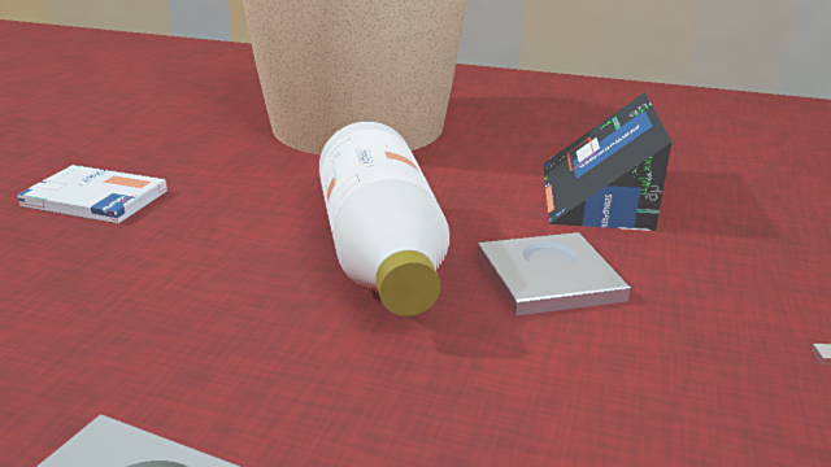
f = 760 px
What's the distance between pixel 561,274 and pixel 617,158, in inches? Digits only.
5

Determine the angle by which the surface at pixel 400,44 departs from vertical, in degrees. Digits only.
7

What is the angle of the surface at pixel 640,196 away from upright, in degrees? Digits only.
0

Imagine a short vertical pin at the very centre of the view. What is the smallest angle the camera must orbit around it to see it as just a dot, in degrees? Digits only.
62

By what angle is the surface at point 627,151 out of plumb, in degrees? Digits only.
48

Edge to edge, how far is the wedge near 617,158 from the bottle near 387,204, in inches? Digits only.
3

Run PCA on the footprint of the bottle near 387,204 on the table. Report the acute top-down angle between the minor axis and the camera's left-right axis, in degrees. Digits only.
12

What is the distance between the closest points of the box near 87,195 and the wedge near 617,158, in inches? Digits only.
10

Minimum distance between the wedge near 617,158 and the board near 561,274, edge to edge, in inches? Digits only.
1

